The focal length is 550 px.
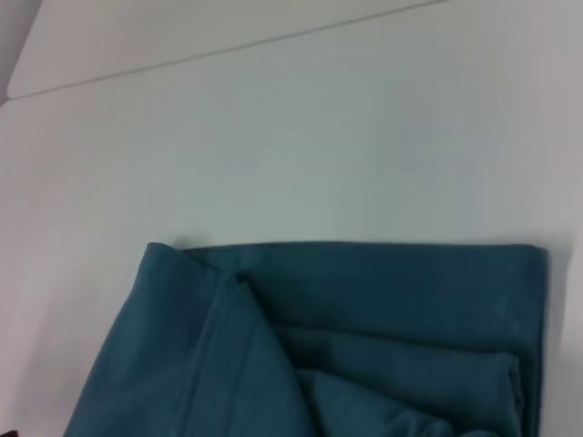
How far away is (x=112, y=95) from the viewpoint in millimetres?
508

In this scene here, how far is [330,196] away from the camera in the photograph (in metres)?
0.32

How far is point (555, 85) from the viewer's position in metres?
0.26

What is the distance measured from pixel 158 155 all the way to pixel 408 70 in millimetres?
207

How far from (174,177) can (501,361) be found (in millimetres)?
267

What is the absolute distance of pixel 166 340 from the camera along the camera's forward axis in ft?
1.07

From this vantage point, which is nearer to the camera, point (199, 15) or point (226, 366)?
point (226, 366)

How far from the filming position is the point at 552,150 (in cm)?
25.2

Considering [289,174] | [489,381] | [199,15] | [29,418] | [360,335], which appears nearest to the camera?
[489,381]

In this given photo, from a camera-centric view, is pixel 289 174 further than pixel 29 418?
No

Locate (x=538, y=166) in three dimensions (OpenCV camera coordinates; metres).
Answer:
(0.110, -0.025, 0.253)

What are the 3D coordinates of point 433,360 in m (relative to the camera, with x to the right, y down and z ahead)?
(0.060, 0.061, 0.243)

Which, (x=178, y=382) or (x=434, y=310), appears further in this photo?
(x=178, y=382)

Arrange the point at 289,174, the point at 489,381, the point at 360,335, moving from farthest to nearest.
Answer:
1. the point at 289,174
2. the point at 360,335
3. the point at 489,381

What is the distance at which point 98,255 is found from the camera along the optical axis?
426 mm

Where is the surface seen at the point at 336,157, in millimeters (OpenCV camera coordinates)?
(23, -38, 325)

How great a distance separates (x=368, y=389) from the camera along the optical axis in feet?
0.81

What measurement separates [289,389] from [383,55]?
20.4 centimetres

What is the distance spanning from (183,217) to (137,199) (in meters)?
0.06

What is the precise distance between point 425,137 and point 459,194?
4.1 cm

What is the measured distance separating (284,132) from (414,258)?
13.4 centimetres

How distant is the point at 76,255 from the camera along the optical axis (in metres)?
0.44

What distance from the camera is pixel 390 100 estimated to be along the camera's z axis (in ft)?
1.04
